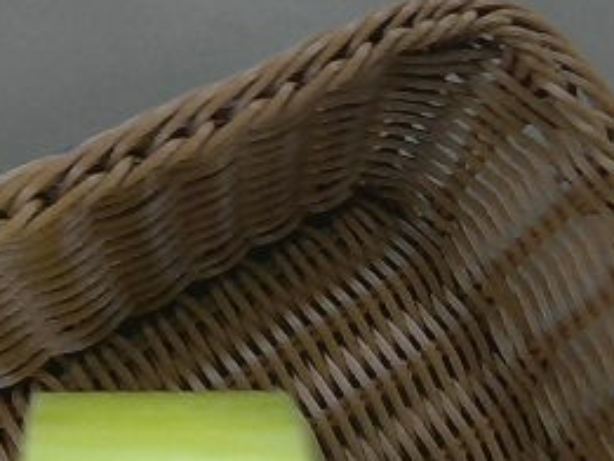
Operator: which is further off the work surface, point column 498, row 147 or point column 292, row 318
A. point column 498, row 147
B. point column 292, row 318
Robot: A
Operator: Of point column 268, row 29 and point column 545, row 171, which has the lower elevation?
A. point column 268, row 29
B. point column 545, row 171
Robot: A
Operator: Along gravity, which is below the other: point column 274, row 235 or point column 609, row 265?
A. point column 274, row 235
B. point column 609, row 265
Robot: A
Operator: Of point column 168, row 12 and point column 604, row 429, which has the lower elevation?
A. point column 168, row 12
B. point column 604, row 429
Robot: A
